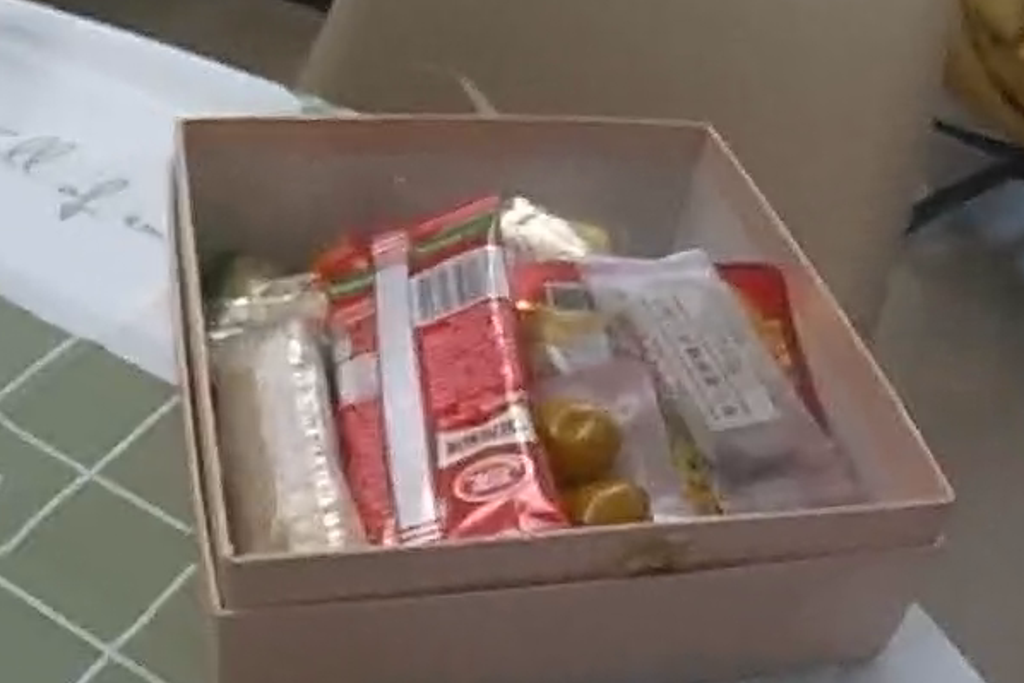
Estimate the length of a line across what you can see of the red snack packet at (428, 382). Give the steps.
Physical size ≈ 5.6 cm
Edge pixels: (337, 401), (526, 362)
Size in the image = sqrt((526 - 337)^2 + (401 - 362)^2) = 193 px
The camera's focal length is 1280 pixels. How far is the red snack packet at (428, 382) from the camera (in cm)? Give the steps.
Distance from the camera = focal length * physical size / size in the image = 1280 * 5.6 / 193 = 37.1 cm
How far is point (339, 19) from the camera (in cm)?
85.4
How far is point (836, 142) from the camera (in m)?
0.725
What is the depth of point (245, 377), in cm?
36.9
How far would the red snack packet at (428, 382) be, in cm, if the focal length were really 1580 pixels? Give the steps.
Distance from the camera = focal length * physical size / size in the image = 1580 * 5.6 / 193 = 45.8 cm
